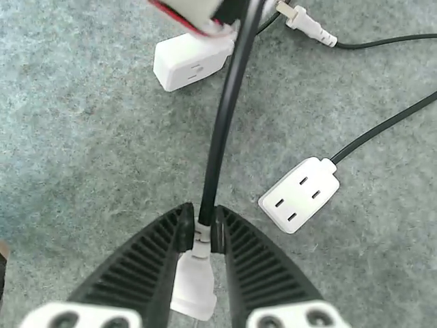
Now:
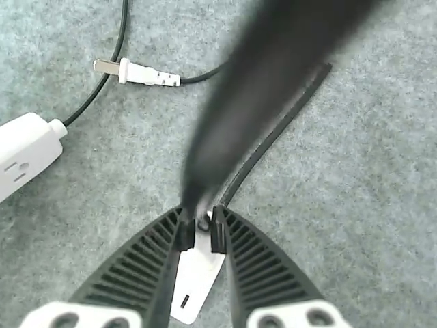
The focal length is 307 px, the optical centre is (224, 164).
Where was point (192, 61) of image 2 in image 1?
[348, 29]
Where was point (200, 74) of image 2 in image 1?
[352, 43]
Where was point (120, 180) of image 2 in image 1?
[260, 108]
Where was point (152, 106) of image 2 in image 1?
[303, 56]
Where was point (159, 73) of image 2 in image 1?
[322, 30]
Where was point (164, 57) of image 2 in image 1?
[326, 16]
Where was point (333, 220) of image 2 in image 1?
[415, 202]
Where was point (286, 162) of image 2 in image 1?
[395, 144]
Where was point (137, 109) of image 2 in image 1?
[291, 54]
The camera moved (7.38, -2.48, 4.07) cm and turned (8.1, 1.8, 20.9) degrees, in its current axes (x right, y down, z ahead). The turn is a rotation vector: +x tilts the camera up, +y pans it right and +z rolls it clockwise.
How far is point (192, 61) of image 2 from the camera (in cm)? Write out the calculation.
In image 1: (348, 29)
Lens distortion: small
With the camera's turn undone = (348, 29) rotated by (-8.1, -1.8, -20.9) degrees = (286, 48)
Disparity in x = 286 - 192 = 94 px
Pixels from centre = 286 - 224 = 62 px
Depth = (focal length * move right - pixels from centre * move ahead) / disparity = (307 * 7.38 - 62 * 4.07) / 94 = (2265.66 - 252.34) / 94 = 2013.32 / 94 = 21.4 cm
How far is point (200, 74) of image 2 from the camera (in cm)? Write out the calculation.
In image 1: (352, 43)
Lens distortion: small
With the camera's turn undone = (352, 43) rotated by (-8.1, -1.8, -20.9) degrees = (294, 58)
Disparity in x = 294 - 200 = 94 px
Pixels from centre = 294 - 224 = 70 px
Depth = (focal length * move right - pixels from centre * move ahead) / disparity = (307 * 7.38 - 70 * 4.07) / 94 = (2265.66 - 284.9) / 94 = 1980.76 / 94 = 21.1 cm
